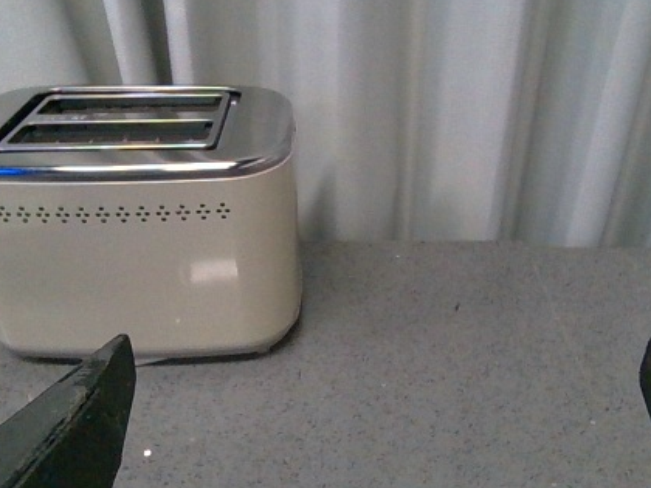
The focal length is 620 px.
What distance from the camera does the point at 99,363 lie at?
89 millimetres

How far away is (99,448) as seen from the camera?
0.087 meters

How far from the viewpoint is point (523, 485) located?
40.0 centimetres

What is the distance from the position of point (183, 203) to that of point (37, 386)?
199mm

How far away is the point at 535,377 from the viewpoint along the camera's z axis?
1.572 feet

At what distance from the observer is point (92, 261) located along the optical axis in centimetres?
42.8

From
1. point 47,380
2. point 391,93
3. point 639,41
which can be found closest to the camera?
point 47,380

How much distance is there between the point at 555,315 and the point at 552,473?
0.551ft

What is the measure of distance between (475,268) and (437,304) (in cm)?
7.3

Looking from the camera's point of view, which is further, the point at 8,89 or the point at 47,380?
the point at 8,89

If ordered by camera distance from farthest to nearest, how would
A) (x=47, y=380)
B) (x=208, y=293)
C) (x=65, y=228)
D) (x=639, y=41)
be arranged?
(x=639, y=41)
(x=47, y=380)
(x=208, y=293)
(x=65, y=228)

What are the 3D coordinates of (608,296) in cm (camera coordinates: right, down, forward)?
(25.8, 4.8, 56.4)

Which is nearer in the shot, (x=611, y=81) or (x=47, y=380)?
(x=47, y=380)

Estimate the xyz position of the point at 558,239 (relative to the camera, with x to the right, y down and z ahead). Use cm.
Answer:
(24.7, -0.5, 65.3)

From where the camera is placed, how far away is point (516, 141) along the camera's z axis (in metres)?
0.601

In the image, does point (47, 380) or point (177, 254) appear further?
point (47, 380)

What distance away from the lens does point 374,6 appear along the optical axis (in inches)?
21.15

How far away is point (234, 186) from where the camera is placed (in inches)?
15.87

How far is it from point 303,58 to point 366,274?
21.6 centimetres

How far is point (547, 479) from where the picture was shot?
40.4cm

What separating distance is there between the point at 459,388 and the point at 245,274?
18.2cm

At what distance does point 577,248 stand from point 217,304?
383 mm

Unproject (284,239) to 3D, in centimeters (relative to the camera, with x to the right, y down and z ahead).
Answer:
(-3.0, -0.4, 45.6)
